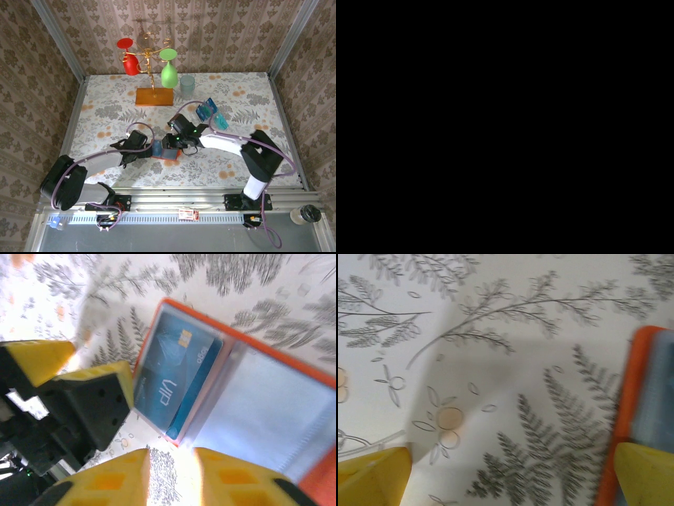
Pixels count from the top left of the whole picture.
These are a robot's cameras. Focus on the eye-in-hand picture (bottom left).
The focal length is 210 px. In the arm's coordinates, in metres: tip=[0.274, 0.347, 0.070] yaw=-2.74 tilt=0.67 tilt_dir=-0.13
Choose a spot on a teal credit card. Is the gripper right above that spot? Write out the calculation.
Teal credit card: at (170, 377)
Going straight down, the gripper lands at: (217, 424)
Error right in the picture ≈ -0.037 m
Error up in the picture ≈ 0.030 m
Picture right, in the arm's axes = (cos(yaw), sin(yaw)) = (cos(-2.74), sin(-2.74)) = (-0.920, -0.391)
Picture up, in the arm's axes = (-sin(yaw), cos(yaw)) = (0.391, -0.920)
Move = error right × picture right + error up × picture up = -0.037 × (-0.920, -0.391) + 0.030 × (0.391, -0.920) = (0.046, -0.013) m
Goal = tip + move = (0.274, 0.347) + (0.046, -0.013) = (0.320, 0.334) m
Distance to move = √(0.046² + (-0.013)²) = 0.048 m
Lined up (within 0.02 m)? 0.048 ≥ 0.02, so no
